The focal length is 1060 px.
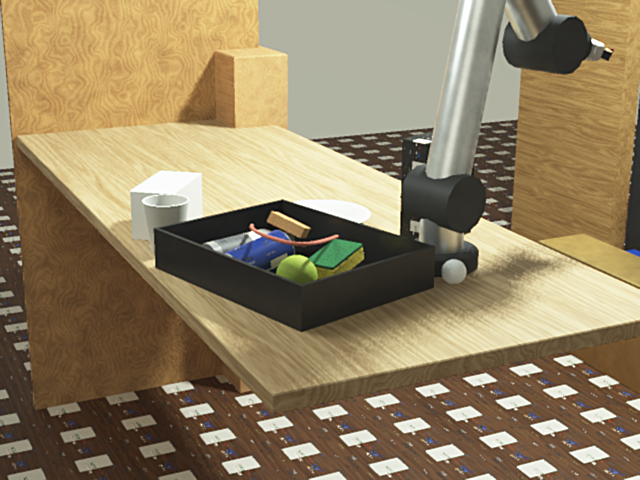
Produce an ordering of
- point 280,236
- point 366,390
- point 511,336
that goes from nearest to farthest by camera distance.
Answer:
1. point 366,390
2. point 511,336
3. point 280,236

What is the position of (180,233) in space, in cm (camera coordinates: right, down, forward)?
(-25.2, -1.2, 191.8)

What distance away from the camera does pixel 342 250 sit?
1.822 m

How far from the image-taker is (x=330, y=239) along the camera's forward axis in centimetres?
182.9

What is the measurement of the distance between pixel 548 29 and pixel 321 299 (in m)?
0.653

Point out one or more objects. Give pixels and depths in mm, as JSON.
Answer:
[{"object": "sponge", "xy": [337, 257], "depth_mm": 1801}, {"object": "ball", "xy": [453, 271], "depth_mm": 1808}]

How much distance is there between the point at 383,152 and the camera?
662.2 cm

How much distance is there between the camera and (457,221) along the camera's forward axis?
6.047 ft

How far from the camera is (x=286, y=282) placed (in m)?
1.626

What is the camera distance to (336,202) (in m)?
2.252

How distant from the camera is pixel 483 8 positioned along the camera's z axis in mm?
1800

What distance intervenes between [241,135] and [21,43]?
0.653 metres

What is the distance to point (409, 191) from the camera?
1881 mm

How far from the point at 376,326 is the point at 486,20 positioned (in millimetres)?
566

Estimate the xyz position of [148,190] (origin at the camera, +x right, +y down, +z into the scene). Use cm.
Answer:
(-33.0, -9.5, 204.1)

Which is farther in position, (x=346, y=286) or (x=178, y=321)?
(x=178, y=321)

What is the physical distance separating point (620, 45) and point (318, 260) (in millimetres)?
2780

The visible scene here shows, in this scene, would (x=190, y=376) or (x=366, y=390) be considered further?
(x=190, y=376)
